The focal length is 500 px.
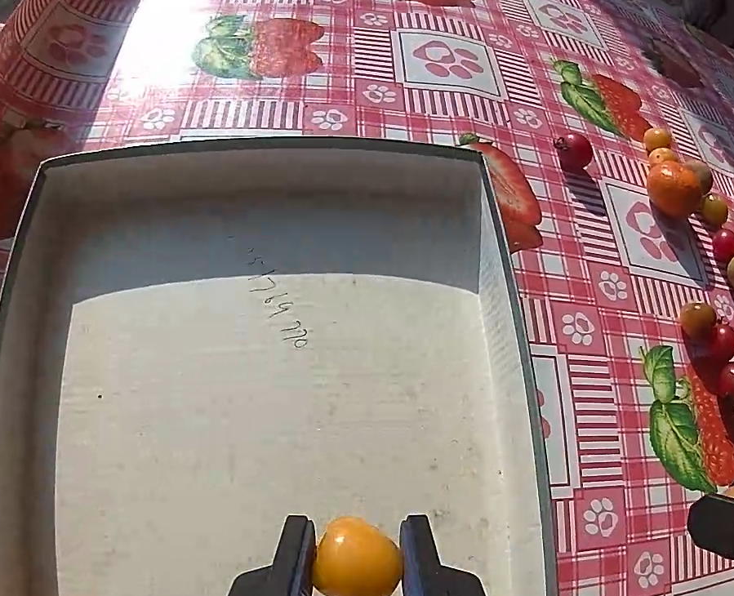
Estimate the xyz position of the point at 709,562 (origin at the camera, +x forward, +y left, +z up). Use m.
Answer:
(0.195, -0.186, -0.129)

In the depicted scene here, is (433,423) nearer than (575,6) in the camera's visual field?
Yes

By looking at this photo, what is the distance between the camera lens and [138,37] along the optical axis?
301 millimetres

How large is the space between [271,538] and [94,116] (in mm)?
258

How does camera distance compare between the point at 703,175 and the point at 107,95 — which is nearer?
the point at 107,95

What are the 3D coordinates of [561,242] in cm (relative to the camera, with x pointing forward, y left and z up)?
(26.7, -10.7, 3.4)

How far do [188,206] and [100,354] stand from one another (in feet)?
0.270

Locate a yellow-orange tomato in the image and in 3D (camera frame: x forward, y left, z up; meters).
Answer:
(357, 560), at (0.098, 0.002, -0.056)

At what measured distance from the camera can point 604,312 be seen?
0.250 meters

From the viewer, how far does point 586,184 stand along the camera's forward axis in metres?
0.293

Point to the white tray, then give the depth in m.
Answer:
(25, 332), 0.181 m

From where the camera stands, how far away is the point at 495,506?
19.2cm

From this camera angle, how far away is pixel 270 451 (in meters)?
0.188

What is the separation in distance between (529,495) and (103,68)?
0.348 meters

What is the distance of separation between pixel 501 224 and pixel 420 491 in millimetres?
119

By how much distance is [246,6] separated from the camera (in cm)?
33.0

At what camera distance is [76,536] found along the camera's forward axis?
0.159 m

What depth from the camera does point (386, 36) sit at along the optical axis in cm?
33.1

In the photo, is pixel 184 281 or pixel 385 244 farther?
pixel 385 244
